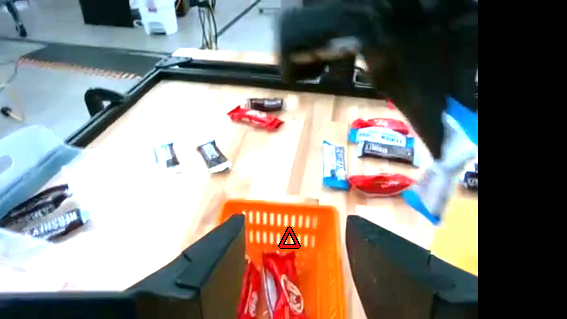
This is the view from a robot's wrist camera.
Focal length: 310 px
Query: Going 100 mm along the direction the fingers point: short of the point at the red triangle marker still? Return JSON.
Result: {"estimate": true}
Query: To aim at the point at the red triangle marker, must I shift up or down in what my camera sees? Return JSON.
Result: {"estimate": "down"}
